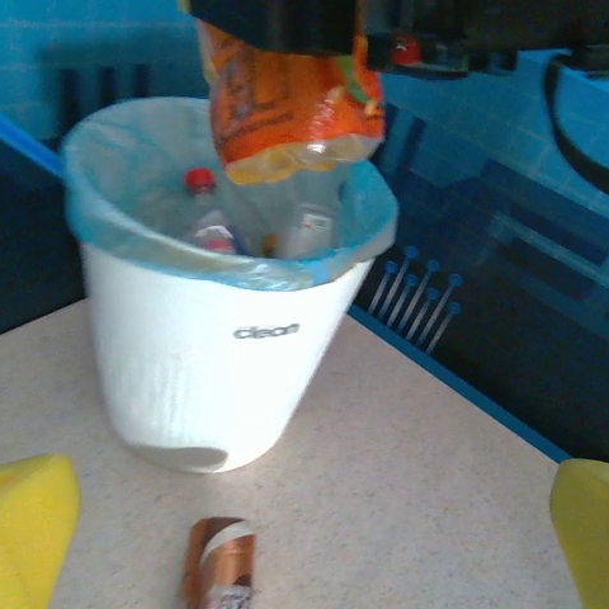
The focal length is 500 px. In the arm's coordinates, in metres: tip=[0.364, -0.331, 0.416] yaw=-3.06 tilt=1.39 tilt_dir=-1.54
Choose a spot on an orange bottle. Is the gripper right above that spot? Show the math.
Orange bottle: at (293, 108)
Where the gripper would land: below the image
Error right in the image ≈ -0.016 m
Error up in the image ≈ 0.111 m
Image right, in the arm's axes = (cos(yaw), sin(yaw)) = (cos(-3.06), sin(-3.06)) = (-0.997, -0.082)
Image up, in the arm's axes = (-sin(yaw), cos(yaw)) = (0.082, -0.997)
Move = error right × image right + error up × image up = -0.016 × (-0.997, -0.082) + 0.111 × (0.082, -0.997) = (0.025, -0.109) m
Goal = tip + move = (0.364, -0.331) + (0.025, -0.109) = (0.389, -0.440) m
Distance to move = √(0.025² + (-0.109)²) = 0.112 m
Lined up (within 0.02 m)? 0.112 ≥ 0.02, so no
